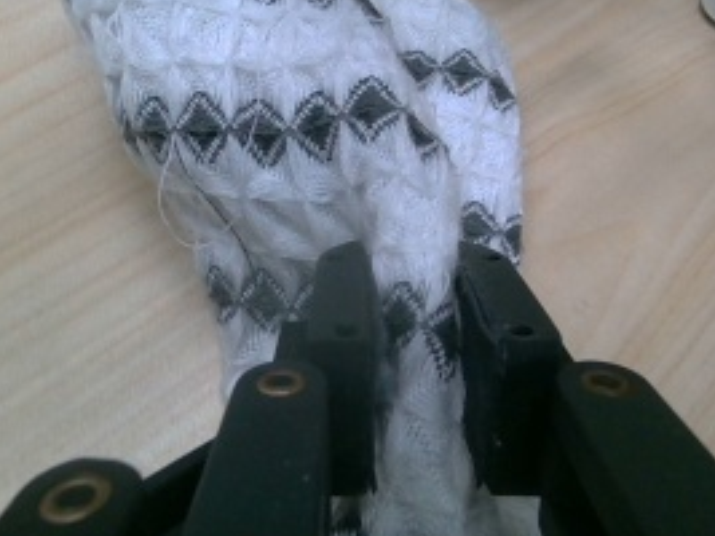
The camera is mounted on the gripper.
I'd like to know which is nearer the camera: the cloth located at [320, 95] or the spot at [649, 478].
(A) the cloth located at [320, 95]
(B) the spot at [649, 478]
(B) the spot at [649, 478]
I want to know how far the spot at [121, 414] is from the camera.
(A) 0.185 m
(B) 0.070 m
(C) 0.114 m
(C) 0.114 m
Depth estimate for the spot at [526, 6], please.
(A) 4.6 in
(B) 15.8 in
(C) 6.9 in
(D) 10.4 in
(C) 6.9 in
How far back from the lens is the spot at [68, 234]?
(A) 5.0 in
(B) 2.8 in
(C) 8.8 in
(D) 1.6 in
(A) 5.0 in
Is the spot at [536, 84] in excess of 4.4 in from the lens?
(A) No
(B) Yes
(B) Yes
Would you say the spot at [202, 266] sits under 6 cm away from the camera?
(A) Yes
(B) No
(B) No
